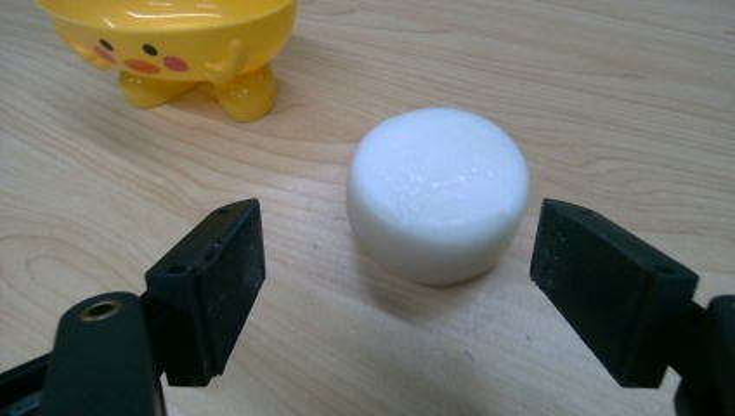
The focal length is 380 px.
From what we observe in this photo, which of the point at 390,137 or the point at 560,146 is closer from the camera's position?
the point at 390,137

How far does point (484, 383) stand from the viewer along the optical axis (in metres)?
0.126

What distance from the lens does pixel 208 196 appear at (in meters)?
0.174

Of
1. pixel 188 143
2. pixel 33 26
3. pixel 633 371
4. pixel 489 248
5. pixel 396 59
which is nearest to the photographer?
pixel 633 371

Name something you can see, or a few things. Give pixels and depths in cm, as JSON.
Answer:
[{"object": "yellow duck-faced bowl", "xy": [174, 47], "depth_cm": 15.5}, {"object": "white round puck", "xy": [439, 191], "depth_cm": 12.6}]

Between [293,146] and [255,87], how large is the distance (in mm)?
36

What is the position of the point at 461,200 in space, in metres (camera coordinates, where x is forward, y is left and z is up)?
(0.124, -0.031, 0.002)

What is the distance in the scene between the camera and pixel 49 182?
182 millimetres

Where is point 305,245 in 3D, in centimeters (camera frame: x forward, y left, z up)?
(15.8, 2.6, -1.6)

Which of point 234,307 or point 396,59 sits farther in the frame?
point 396,59

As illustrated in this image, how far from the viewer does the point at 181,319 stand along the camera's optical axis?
64 mm

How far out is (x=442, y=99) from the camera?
20.3cm

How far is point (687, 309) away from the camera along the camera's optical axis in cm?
6.4

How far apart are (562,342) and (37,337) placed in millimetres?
194

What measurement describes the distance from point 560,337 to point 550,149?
0.090m

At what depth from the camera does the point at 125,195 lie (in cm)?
17.6

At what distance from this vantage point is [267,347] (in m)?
0.136

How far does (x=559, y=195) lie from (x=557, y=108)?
57mm
